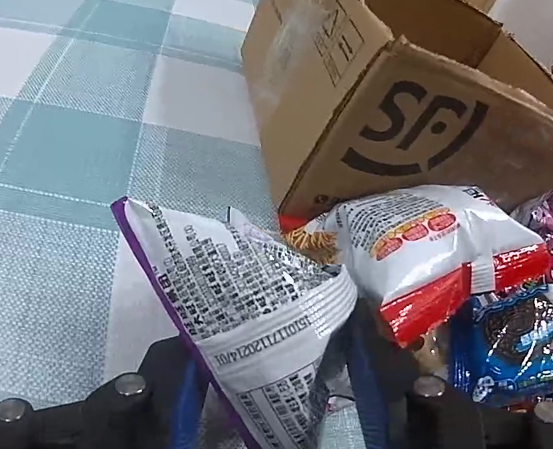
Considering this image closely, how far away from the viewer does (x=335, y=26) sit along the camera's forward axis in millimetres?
198

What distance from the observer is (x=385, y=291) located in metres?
0.14

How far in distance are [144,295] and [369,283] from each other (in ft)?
0.35

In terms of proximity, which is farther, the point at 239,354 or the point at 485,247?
the point at 485,247

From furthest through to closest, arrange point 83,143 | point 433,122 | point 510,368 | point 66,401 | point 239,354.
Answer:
point 83,143 > point 433,122 > point 510,368 > point 66,401 > point 239,354

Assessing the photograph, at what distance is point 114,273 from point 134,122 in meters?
0.12

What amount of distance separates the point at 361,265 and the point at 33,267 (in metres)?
0.15

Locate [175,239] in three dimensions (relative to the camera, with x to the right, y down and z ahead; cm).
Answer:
(-2.5, 0.4, 9.9)

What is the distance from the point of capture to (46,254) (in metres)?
0.18

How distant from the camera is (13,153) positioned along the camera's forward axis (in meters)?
0.21

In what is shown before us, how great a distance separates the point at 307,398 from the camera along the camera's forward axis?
9.7 centimetres

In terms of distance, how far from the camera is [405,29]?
360 mm

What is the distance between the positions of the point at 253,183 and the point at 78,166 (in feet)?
0.37

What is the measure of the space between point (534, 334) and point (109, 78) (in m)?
0.33

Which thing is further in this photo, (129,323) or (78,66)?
(78,66)

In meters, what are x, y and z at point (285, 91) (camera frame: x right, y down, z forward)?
(0.006, -0.084, 0.250)

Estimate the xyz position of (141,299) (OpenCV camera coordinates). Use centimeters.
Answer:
(-6.5, 3.6, 18.8)

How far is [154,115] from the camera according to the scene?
0.27 meters

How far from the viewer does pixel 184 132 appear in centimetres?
27.4

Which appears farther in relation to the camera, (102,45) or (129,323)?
(102,45)

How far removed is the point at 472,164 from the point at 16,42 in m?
0.36

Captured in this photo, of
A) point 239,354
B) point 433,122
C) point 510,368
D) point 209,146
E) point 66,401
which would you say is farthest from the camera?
point 209,146

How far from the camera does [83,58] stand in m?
0.29
